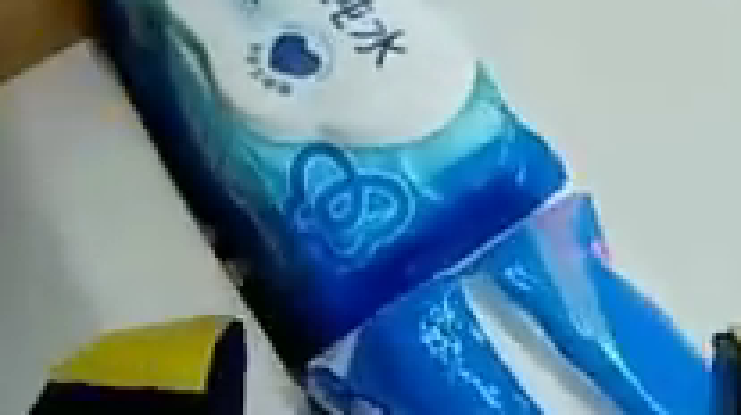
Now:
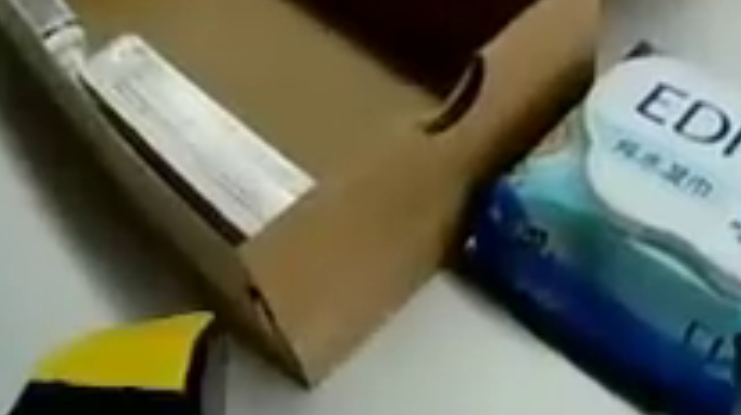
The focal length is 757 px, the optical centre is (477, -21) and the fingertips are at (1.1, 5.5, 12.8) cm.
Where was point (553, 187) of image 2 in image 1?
out of view
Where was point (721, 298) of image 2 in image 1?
[222, 114]
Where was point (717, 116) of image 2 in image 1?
out of view
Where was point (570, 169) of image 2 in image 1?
out of view
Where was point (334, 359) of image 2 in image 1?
out of view
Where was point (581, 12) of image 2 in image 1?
out of view
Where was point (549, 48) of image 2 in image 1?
out of view
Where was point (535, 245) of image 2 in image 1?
[125, 22]
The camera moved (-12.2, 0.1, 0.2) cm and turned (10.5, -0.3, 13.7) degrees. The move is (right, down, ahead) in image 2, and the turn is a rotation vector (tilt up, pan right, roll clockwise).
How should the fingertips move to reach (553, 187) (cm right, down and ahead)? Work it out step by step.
Same point in image 1: out of view, so can't triangulate
Depth ≈ 22.0 cm
Right of the camera ≈ 2.3 cm
Down from the camera ≈ 6.2 cm
Offset = (right, down, depth) − fingertips = (2.3, 6.2, 22.0) − (1.1, 5.5, 12.8) = (1.2, 0.7, 9.2) cm
Is that point where the fingertips would close? no
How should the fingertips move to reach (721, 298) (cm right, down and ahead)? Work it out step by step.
Same point in image 1: (222, 114)
Lens distortion: too large to triangulate
Depth ≈ 18.5 cm
Right of the camera ≈ 6.6 cm
Down from the camera ≈ 8.7 cm
Offset = (right, down, depth) − fingertips = (6.6, 8.7, 18.5) − (1.1, 5.5, 12.8) = (5.5, 3.2, 5.7) cm
Is that point where the fingertips would close? no
